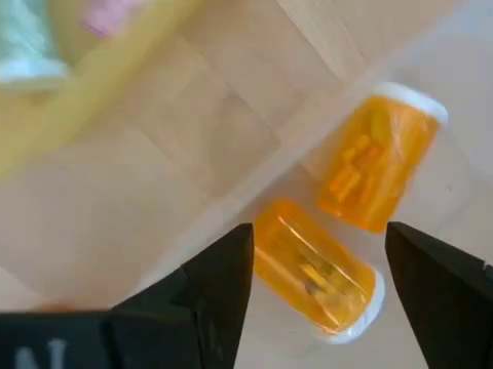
Prompt: Which image half, right or left, should the arm drop a lid in so it shares a side with the toppled orange bottle at (394,123)?
Response: right

Prompt: If only the toppled orange bottle at (394,123) can be moved, which way, right or left, should it go in the camera image to line up with the gripper?
Response: left

